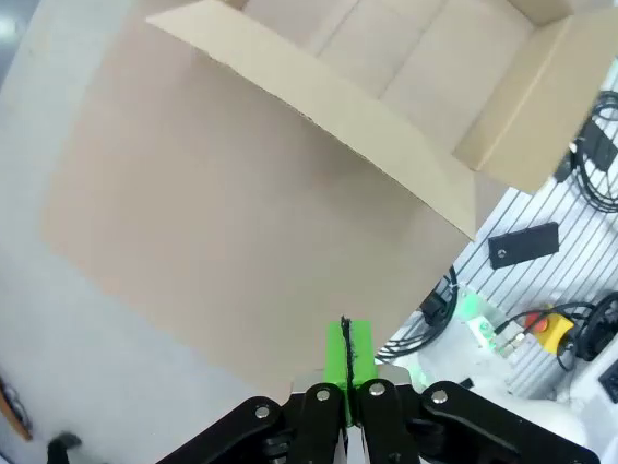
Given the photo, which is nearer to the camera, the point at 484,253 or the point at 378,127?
the point at 378,127

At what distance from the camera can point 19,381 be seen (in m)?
1.823

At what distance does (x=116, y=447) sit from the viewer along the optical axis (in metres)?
1.888

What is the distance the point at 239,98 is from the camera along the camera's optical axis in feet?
1.643

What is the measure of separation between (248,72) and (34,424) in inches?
109.48

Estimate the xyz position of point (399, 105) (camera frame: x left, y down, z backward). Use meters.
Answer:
(-0.117, -0.165, -0.489)

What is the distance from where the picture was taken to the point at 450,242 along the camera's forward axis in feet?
1.765

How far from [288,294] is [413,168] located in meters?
0.307

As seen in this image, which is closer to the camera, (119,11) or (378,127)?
(378,127)

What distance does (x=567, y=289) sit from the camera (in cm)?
70.0

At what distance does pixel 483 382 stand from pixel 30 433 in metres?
2.858

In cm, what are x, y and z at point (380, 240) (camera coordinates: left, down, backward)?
(-9.9, 1.2, -54.3)

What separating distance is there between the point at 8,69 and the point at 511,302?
2111mm

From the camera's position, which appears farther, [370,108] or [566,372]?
[566,372]

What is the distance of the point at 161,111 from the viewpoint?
0.510m

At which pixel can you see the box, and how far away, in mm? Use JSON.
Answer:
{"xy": [400, 61], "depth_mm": 474}

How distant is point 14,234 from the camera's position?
1.544m

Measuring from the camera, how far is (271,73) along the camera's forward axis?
315 millimetres
